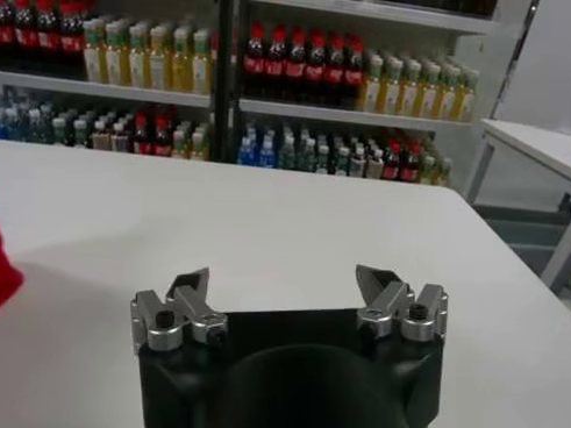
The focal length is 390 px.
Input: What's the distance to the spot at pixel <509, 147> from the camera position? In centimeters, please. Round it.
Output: About 117 centimeters
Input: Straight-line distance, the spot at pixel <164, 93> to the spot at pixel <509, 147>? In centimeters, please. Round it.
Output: About 114 centimeters
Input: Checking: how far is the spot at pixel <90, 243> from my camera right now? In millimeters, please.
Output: About 440 millimeters
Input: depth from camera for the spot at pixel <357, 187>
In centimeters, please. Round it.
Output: About 66 centimeters
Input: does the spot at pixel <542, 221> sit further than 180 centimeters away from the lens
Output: Yes
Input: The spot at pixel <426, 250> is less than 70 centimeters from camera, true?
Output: Yes
